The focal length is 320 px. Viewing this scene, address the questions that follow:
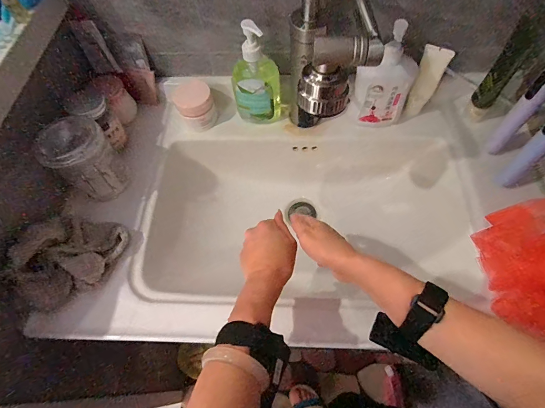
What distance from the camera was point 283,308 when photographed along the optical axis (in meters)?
0.460

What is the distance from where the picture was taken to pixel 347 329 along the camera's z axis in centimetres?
43.8

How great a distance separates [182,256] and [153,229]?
0.075m

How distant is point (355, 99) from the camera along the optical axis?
0.592 metres

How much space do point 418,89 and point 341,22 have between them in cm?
22.1

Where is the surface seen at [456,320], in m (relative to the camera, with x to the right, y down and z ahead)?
(0.169, 0.107, 0.294)

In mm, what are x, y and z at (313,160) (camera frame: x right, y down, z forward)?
(87, -91, 673)

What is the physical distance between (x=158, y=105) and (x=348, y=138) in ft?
1.290

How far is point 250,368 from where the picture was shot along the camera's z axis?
0.284 meters

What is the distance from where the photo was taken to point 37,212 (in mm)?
452

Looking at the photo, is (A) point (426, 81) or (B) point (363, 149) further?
(B) point (363, 149)

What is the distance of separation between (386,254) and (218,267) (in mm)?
331

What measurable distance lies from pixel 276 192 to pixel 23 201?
17.09 inches

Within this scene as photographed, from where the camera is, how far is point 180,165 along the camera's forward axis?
2.098 ft

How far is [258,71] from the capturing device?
557mm

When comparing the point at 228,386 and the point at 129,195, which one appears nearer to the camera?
the point at 228,386

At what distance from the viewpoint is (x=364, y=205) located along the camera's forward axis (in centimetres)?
67.7

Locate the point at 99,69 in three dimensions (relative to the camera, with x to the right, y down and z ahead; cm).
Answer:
(-30.2, -23.5, 56.1)

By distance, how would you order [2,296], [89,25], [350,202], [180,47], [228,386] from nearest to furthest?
[228,386], [2,296], [89,25], [180,47], [350,202]

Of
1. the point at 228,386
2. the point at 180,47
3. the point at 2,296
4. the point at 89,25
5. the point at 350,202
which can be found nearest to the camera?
the point at 228,386

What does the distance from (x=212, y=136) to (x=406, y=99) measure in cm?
37.5

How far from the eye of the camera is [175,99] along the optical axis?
1.882 ft

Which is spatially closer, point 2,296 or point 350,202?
point 2,296
